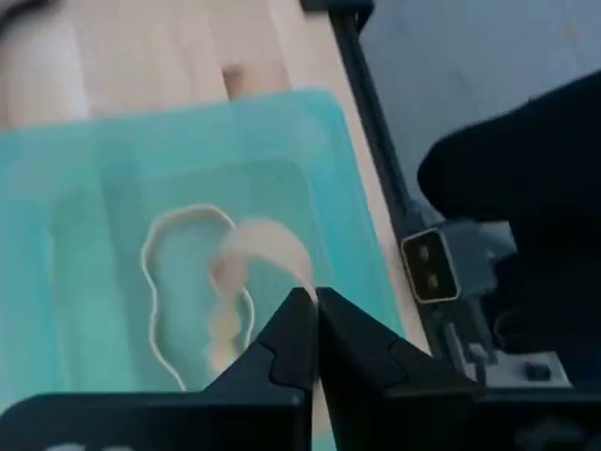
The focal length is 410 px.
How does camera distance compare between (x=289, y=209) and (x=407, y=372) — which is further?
(x=289, y=209)

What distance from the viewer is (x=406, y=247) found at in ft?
0.853

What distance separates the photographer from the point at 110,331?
0.732 feet

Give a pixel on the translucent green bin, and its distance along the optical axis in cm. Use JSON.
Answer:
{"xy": [19, 177], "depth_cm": 23.0}

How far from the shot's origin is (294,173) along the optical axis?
10.24 inches

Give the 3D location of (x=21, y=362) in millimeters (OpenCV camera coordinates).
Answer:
(-154, 76, 211)

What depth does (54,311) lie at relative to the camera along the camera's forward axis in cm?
21.9

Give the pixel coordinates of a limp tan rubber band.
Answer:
(195, 295)

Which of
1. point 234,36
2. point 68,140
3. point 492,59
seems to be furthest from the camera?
point 492,59

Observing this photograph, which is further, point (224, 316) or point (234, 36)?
point (234, 36)

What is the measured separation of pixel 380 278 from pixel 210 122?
13.3 centimetres

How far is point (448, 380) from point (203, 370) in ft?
0.635

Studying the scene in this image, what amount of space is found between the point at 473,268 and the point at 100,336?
0.209 m

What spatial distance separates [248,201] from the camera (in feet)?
0.834

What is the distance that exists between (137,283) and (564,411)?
0.229 meters

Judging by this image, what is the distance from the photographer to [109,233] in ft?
0.768

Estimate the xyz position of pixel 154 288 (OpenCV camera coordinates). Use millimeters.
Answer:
(-85, 37, 230)

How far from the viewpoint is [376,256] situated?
9.81 inches

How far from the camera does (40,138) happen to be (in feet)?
0.604
